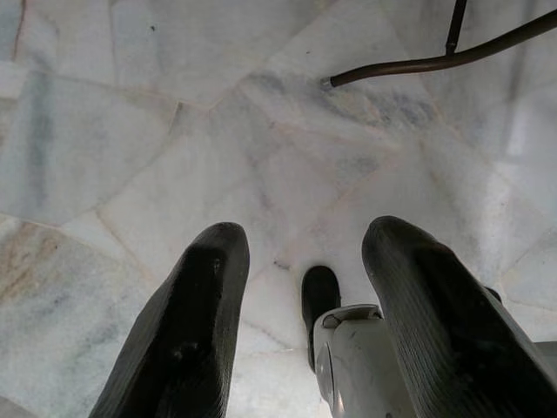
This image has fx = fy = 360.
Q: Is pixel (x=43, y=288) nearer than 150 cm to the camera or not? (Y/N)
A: Y
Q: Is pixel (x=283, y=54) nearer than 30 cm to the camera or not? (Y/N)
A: N
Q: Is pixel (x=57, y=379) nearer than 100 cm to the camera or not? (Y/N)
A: Y
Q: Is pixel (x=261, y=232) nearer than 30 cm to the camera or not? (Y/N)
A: N
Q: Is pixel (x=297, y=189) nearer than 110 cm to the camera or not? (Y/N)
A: Y
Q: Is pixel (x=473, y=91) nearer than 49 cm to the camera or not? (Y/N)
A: N
